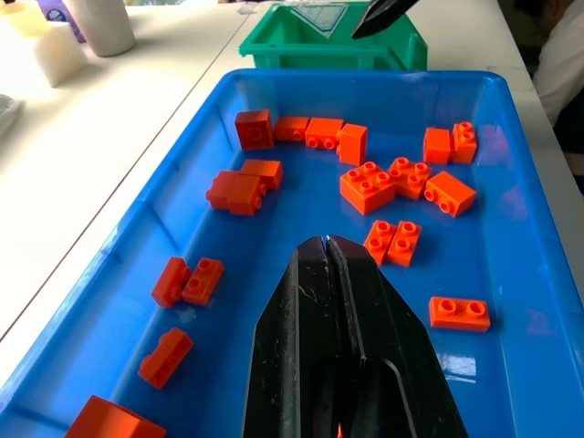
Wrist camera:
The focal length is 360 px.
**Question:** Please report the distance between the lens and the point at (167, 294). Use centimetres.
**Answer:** 22.8 cm

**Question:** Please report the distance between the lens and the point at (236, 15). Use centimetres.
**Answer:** 61.0 cm

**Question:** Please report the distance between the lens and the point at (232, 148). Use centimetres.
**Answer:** 32.4 cm

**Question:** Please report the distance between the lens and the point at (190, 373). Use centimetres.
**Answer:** 20.3 cm

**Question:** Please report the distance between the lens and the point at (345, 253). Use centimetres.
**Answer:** 8.0 cm

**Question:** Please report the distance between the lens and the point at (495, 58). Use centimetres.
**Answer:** 43.1 cm

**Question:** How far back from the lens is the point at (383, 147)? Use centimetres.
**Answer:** 31.2 cm

